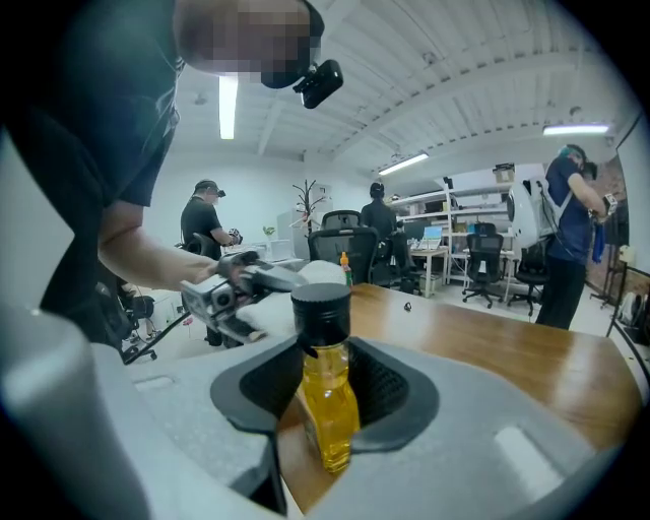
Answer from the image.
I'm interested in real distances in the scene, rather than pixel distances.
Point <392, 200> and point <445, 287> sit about 2.37 meters from each other.
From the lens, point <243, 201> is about 2.45 meters away.
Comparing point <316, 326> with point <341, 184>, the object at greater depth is point <341, 184>.
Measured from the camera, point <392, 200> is 3.55 meters away.
